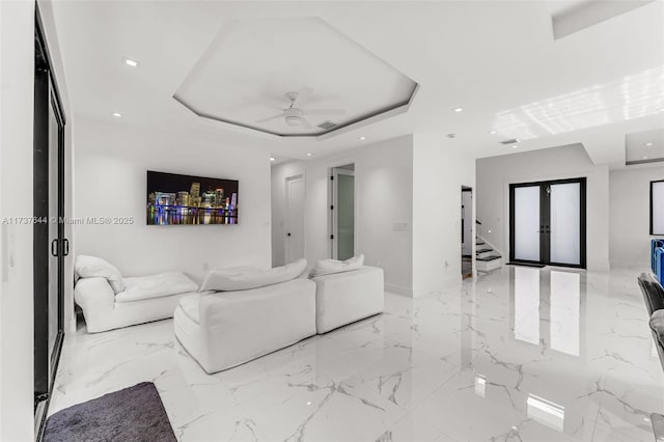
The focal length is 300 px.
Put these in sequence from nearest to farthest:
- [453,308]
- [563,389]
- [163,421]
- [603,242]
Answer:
[163,421]
[563,389]
[453,308]
[603,242]

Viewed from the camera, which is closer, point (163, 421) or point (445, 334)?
point (163, 421)

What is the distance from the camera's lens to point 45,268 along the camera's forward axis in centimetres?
207

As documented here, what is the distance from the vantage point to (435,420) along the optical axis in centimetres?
178

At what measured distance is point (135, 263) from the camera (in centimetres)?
429

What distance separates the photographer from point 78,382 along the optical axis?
2.20 metres

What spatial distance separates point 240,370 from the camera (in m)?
2.37

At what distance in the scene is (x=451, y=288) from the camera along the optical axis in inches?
203

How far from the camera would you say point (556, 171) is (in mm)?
7191

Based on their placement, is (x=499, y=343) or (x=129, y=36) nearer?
(x=129, y=36)

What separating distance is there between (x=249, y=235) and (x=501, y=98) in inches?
174

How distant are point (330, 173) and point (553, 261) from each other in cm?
614

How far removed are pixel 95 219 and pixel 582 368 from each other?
5.63m

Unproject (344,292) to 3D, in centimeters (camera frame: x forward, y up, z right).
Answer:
(326, -78, 14)

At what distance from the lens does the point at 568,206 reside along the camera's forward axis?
7.36 meters

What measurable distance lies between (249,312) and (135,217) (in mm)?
2989

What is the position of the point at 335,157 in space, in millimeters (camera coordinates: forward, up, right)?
(6133, 1321, 75)

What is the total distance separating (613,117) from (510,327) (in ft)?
10.3

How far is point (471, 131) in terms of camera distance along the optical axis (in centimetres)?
451

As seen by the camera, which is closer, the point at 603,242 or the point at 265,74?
the point at 265,74

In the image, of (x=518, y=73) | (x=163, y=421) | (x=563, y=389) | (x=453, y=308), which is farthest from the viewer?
(x=453, y=308)

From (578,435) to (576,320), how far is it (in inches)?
95.3

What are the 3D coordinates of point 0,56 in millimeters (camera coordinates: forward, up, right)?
(776, 431, -869)
